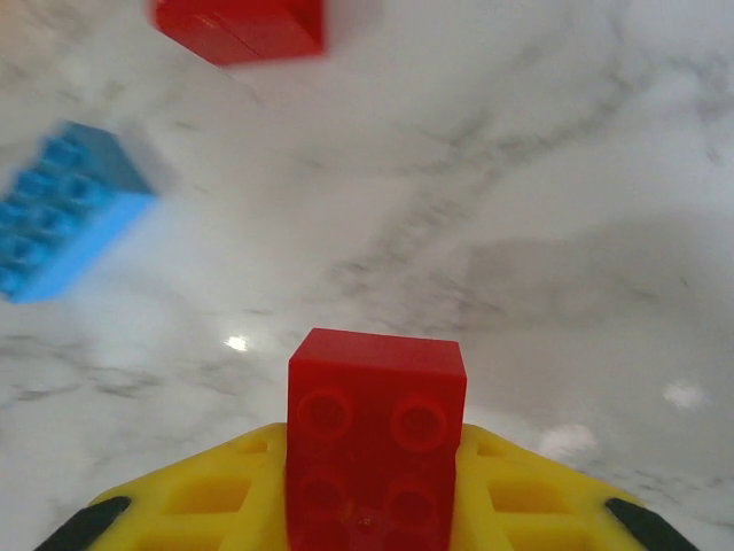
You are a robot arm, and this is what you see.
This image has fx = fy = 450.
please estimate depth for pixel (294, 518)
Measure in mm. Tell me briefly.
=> About 68 millimeters.
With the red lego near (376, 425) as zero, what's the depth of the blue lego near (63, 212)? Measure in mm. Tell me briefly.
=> by 70 millimeters
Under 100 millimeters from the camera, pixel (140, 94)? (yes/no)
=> No.
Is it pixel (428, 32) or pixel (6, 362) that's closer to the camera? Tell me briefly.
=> Pixel (428, 32) sits closer.
